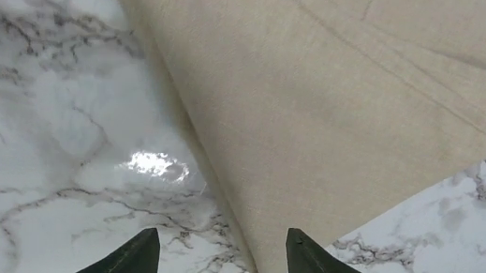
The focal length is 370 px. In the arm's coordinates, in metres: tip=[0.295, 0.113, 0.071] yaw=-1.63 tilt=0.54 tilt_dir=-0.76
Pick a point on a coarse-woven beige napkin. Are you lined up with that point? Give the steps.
Coarse-woven beige napkin: at (332, 87)
Where the gripper would land: (184, 178)
Gap right in the picture: about 0.089 m
Gap up in the picture: about 0.041 m
Picture right, in the arm's axes = (cos(yaw), sin(yaw)) = (cos(-1.63), sin(-1.63)) = (-0.059, -0.998)
Picture up, in the arm's axes = (-sin(yaw), cos(yaw)) = (0.998, -0.059)
Move = gap right * picture right + gap up * picture up = 0.089 * (-0.059, -0.998) + 0.041 * (0.998, -0.059) = (0.036, -0.091) m
Goal = tip + move = (0.295, 0.113) + (0.036, -0.091) = (0.331, 0.022) m
Distance to move = sqrt(0.036^2 + (-0.091)^2) = 0.098 m
Lined up (within 0.02 m)? 0.098 >= 0.02, so no
